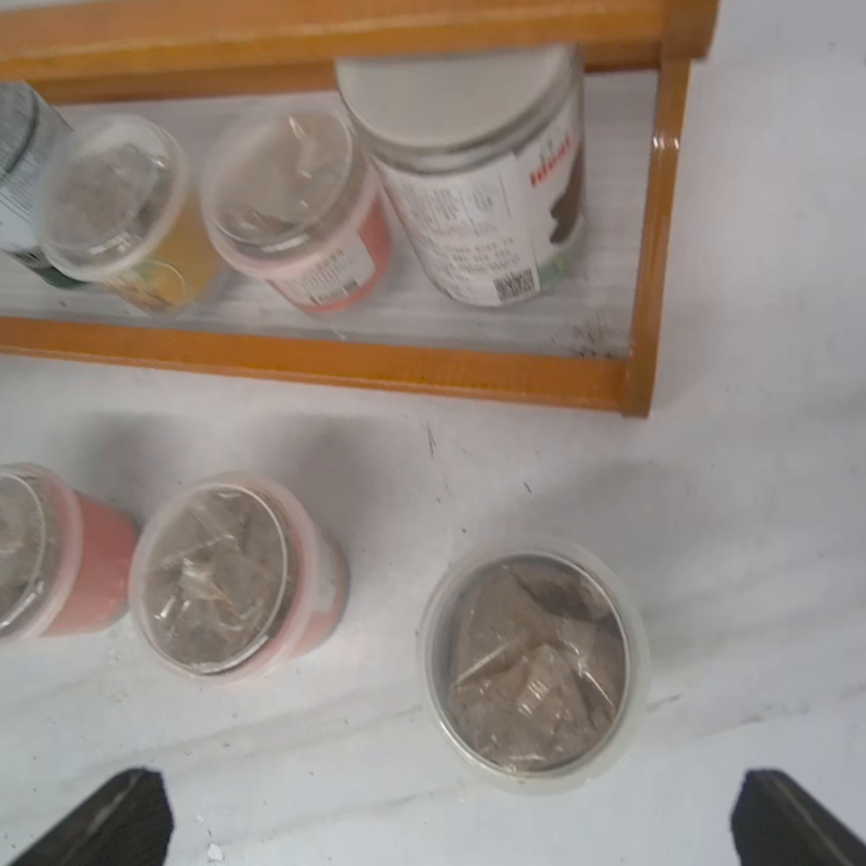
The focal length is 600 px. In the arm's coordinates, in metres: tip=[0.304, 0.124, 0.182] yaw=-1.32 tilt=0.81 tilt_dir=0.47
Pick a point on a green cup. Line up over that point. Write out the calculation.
Green cup: pixel (535, 673)
Spot straight below the gripper: (526, 737)
Gap right in the picture ≈ 0.004 m
Gap up in the picture ≈ 0.017 m
Picture right, in the arm's axes = (cos(yaw), sin(yaw)) = (cos(-1.32), sin(-1.32)) = (0.248, -0.969)
Picture up, in the arm's axes = (-sin(yaw), cos(yaw)) = (0.969, 0.248)
Move = gap right × picture right + gap up × picture up = 0.004 × (0.248, -0.969) + 0.017 × (0.969, 0.248) = (0.017, 0.000) m
New position = tip + move = (0.304, 0.124) + (0.017, 0.000) = (0.321, 0.124) m
Length of the move = √(0.017² + 0.000²) = 0.017 m
Lined up to begin with (within 0.02 m)? 0.017 < 0.02, so yes
